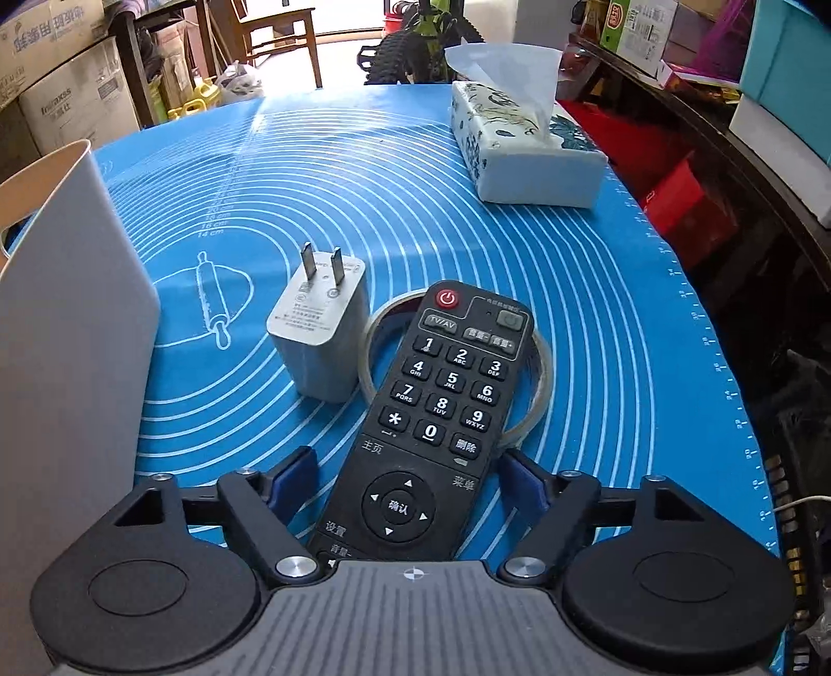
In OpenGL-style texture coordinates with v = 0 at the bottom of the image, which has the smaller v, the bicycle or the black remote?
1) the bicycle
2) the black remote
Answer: 2
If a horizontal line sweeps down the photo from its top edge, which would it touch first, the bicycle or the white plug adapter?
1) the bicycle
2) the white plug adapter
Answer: 1
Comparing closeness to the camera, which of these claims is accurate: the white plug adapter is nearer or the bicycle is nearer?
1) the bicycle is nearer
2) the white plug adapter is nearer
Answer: 2
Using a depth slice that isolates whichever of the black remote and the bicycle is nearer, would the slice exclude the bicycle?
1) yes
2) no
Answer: 1
